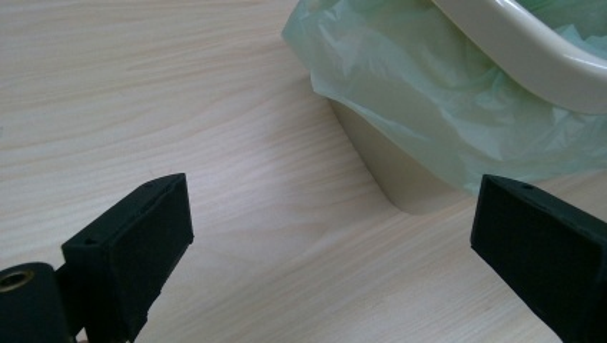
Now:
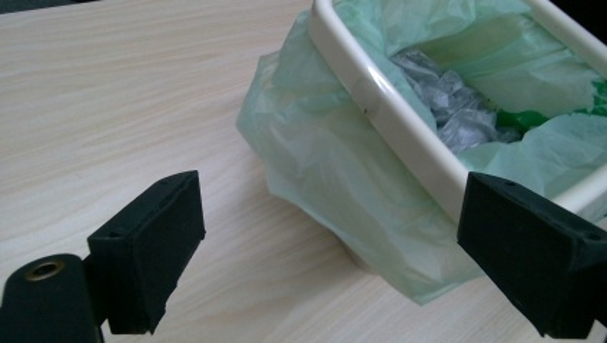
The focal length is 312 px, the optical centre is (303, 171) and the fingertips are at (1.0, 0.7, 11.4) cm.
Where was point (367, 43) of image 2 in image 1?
out of view
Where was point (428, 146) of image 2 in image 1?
[500, 3]
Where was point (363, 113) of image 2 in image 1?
out of view
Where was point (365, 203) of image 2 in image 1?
[420, 84]
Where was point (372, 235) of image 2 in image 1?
[425, 118]
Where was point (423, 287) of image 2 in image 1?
[478, 170]
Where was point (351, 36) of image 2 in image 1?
out of view
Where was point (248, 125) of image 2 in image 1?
[295, 29]
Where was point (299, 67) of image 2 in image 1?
out of view
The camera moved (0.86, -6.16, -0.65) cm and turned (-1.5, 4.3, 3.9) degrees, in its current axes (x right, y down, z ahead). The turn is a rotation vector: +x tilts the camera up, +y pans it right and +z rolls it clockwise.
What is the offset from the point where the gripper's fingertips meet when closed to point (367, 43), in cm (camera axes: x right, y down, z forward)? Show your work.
In image 1: out of view, so can't triangulate
Estimated depth ≈ 16.7 cm
Right of the camera = (x - centre x) * depth / focal length = (367 - 303) * 16.7 / 312 = 3.4 cm
Down from the camera = (y - centre y) * depth / focal length = (43 - 171) * 16.7 / 312 = -6.9 cm
Offset = (right, down, depth) - fingertips = (3.4, -6.9, 16.7) - (1.0, 0.7, 11.4) = (2.4, -7.6, 5.3) cm
If I closed now, would that point be between the fingertips? no
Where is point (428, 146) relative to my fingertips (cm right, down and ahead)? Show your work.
In image 1: (500, 3)
Lens distortion: small
Corrected for the turn = (500, 3) rotated by (1.5, -4.3, -3.9) degrees = (460, -12)
Parallax in y = -12 - 146 = -158 px
Pixels from centre = -12 - 171 = -183 px
Depth = (focal length * move down - pixels from centre * move ahead) / parallax = (312 * (-6.16) - (-183) * (-0.65)) / (-158) = (-1921.92 - 118.95) / (-158) = -2040.87 / (-158) = 12.9 cm
Right of the camera = (x - centre x) * depth / focal length = (428 - 303) * 12.9 / 312 = 5.2 cm
Down from the camera = (y - centre y) * depth / focal length = (146 - 171) * 12.9 / 312 = -1.0 cm
Offset = (right, down, depth) - fingertips = (5.2, -1.0, 12.9) - (1.0, 0.7, 11.4) = (4.2, -1.7, 1.5) cm
If I closed now, would that point be between the fingertips? no
